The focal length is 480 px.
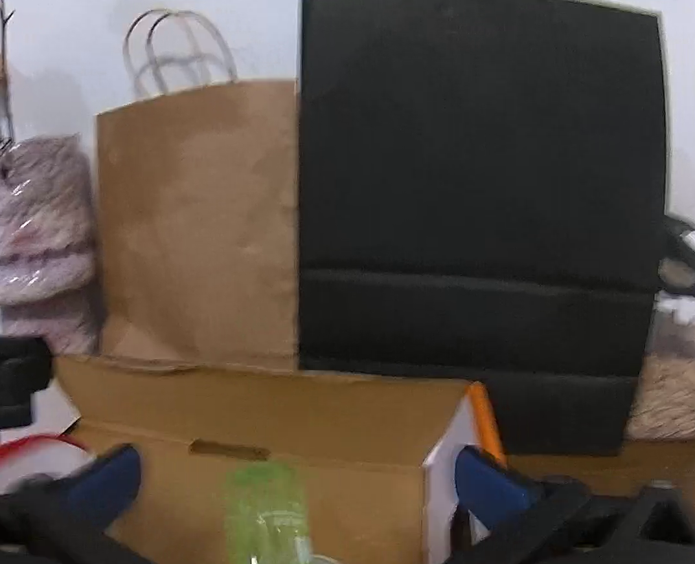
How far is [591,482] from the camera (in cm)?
28.9

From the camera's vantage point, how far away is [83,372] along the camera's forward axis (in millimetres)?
323

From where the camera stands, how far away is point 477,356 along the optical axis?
321mm

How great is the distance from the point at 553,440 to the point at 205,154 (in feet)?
1.14

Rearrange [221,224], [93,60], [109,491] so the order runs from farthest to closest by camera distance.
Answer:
1. [93,60]
2. [221,224]
3. [109,491]

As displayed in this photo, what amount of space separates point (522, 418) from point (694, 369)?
0.522ft

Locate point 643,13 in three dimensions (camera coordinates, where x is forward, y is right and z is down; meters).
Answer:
(0.244, 0.205, -0.188)

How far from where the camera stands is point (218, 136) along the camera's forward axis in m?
0.36

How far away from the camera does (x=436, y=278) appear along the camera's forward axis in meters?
0.31

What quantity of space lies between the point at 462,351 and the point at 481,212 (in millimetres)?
95

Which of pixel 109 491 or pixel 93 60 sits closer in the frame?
pixel 109 491

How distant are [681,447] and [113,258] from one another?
1.749ft

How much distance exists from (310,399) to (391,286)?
91 millimetres

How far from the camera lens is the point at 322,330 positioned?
33.3 cm

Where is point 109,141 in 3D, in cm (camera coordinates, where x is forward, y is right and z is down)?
(39.8, -21.7, -13.7)

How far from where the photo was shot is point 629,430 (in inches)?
13.06

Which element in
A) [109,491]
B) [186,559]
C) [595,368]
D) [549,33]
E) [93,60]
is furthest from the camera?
[93,60]

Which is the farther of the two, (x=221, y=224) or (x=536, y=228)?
(x=221, y=224)

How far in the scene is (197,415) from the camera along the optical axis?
0.32m

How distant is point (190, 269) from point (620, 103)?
34.4 cm

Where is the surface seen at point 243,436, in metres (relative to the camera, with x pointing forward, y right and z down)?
(0.321, -0.072, 0.109)

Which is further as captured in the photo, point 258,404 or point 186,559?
point 258,404

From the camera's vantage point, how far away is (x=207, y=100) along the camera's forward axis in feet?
1.17
